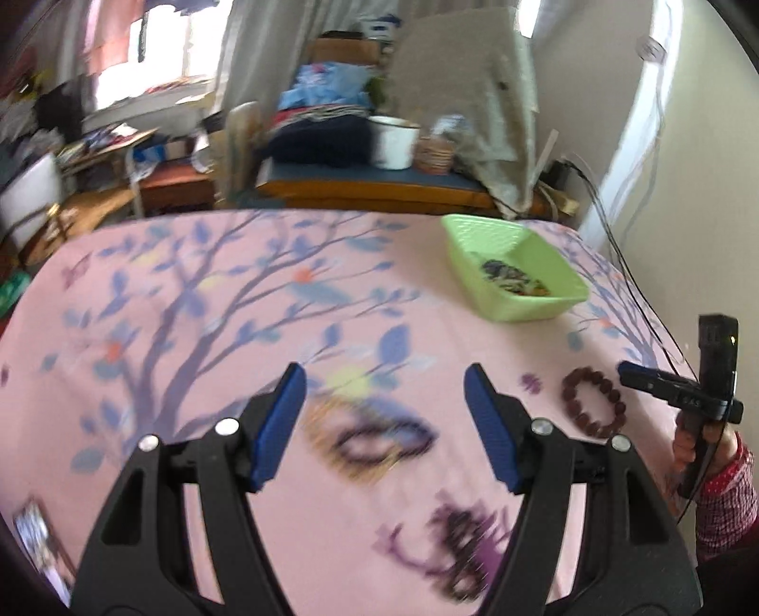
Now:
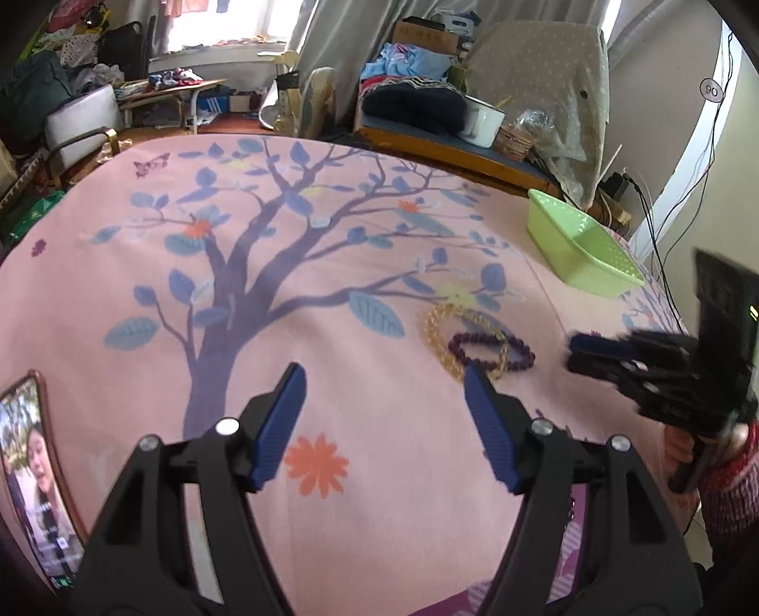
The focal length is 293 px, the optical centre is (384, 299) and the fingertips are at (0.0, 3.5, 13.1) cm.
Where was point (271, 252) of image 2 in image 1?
[171, 370]
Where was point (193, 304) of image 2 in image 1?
[122, 432]
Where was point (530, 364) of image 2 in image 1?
[429, 445]
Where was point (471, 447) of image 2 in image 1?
[359, 539]
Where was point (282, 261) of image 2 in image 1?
[180, 380]
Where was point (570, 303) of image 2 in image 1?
[495, 346]
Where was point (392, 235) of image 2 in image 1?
[281, 323]
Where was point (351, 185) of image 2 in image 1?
[248, 262]
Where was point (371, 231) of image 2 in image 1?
[261, 323]
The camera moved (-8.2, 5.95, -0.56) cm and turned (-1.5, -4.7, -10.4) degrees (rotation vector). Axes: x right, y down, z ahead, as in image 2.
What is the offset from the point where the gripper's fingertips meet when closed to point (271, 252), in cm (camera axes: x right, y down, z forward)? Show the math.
Match in image 1: (171, 370)
Lens distortion: too large to triangulate
Depth ≈ 21.4 cm
Right of the camera ≈ -8.8 cm
Down from the camera ≈ -3.7 cm
Offset = (right, down, depth) - fingertips = (-8.8, -3.7, 21.4) - (0.0, 3.5, 13.1) = (-8.8, -7.2, 8.3) cm
If I closed now, would that point be between the fingertips? no
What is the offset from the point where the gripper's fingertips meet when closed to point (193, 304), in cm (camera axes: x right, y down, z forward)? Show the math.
Match in image 1: (122, 432)
Lens distortion: too large to triangulate
Depth ≈ 16.4 cm
Right of the camera ≈ -12.6 cm
Down from the camera ≈ 0.4 cm
Offset = (right, down, depth) - fingertips = (-12.6, 0.4, 16.4) - (0.0, 3.5, 13.1) = (-12.6, -3.1, 3.3) cm
If I closed now, would that point be between the fingertips? no
